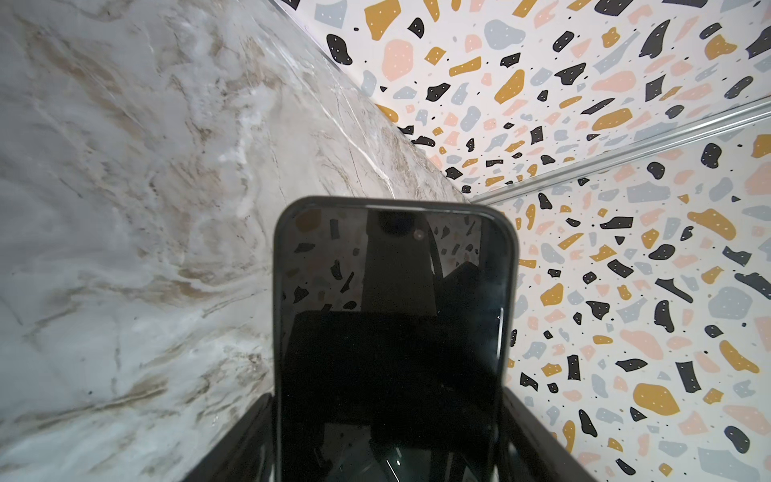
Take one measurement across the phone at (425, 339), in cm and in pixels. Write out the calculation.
Actual size ≈ 7.1 cm
Edge pixels: (273, 338), (508, 340)
Size in pixels = sqrt((508 - 273)^2 + (340 - 338)^2) = 235 px
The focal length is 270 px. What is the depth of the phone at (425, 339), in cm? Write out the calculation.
Distance = focal length * actual size / size in pixels = 270 * 7.1 / 235 = 8.2 cm
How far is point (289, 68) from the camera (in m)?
0.311
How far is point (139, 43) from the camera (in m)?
0.198
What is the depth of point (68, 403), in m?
0.143
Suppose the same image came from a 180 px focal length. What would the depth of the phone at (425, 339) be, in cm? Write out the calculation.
Distance = focal length * actual size / size in pixels = 180 * 7.1 / 235 = 5.4 cm
